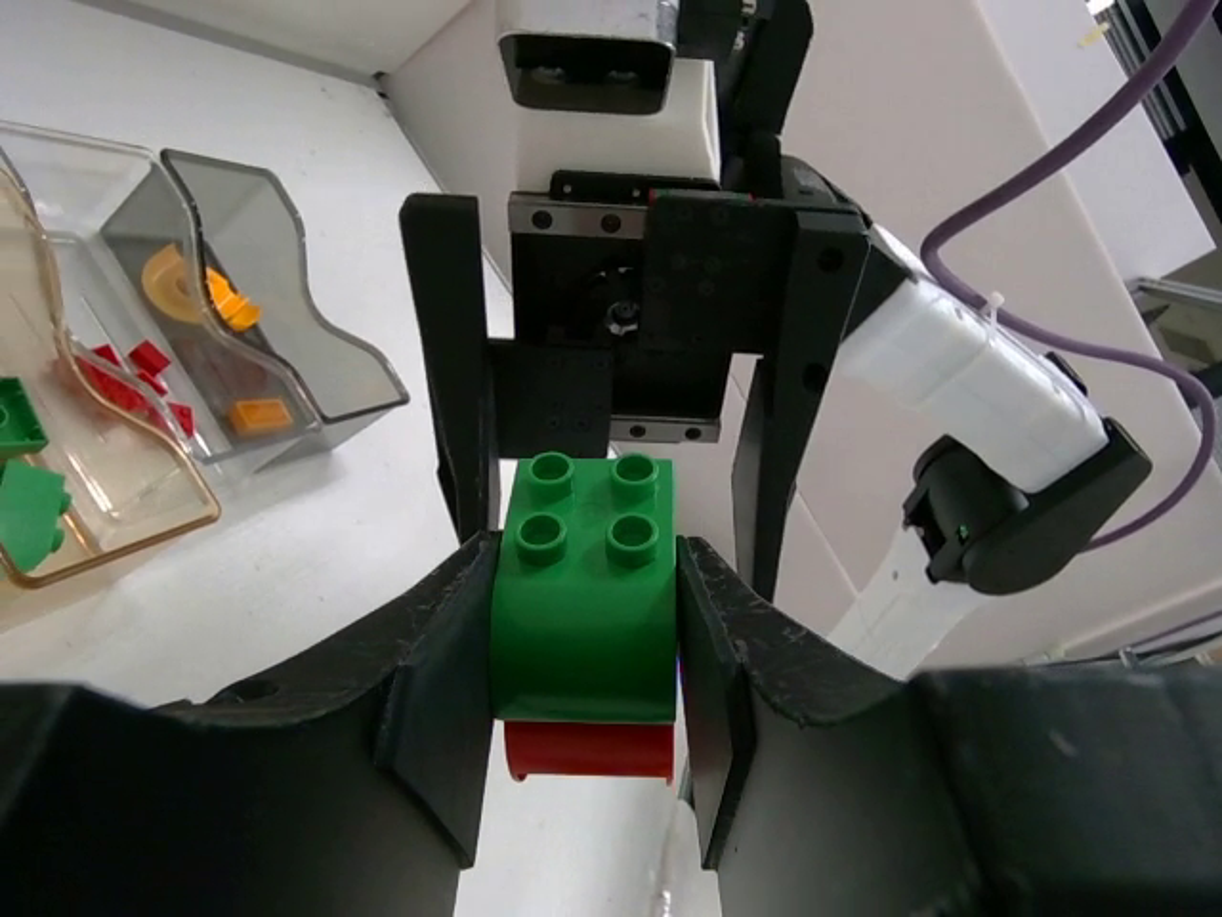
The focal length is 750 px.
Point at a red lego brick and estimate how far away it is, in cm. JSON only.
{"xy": [592, 749], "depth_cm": 12.8}
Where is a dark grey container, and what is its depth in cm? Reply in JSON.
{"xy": [287, 232], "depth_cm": 43.9}
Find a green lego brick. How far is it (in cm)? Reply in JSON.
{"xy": [585, 593], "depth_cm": 12.5}
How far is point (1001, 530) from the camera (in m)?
0.428
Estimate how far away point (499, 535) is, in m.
0.146
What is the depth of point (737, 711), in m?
0.074
